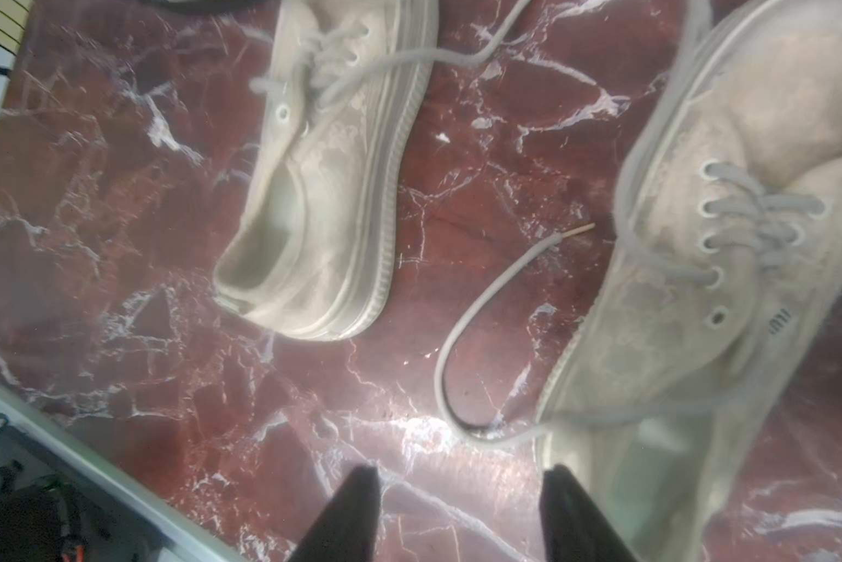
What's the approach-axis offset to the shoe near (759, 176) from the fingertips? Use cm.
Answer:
10.2 cm
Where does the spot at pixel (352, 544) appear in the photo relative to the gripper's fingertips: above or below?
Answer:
below
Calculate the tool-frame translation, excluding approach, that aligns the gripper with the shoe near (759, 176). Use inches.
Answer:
right 5.2 in; up 2.0 in
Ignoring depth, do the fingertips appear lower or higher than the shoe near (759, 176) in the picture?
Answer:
lower
